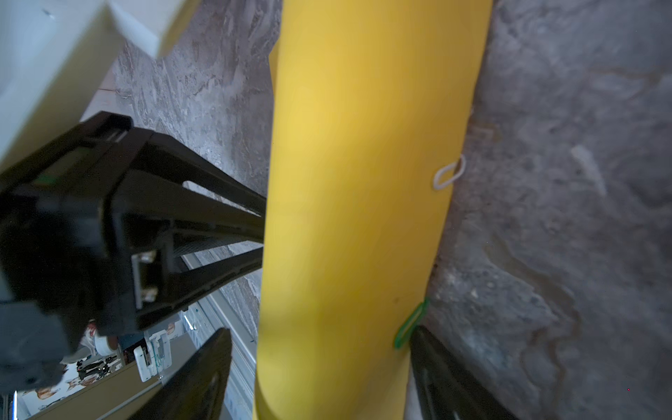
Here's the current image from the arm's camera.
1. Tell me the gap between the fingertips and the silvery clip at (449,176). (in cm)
around 7.5 centimeters
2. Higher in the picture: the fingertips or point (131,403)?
the fingertips
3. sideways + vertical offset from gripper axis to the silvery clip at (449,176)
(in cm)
right by 4.2 centimeters and up by 6.1 centimeters
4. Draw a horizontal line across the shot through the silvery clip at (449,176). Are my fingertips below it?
yes
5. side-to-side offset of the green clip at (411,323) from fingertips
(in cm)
right by 3.4 centimeters
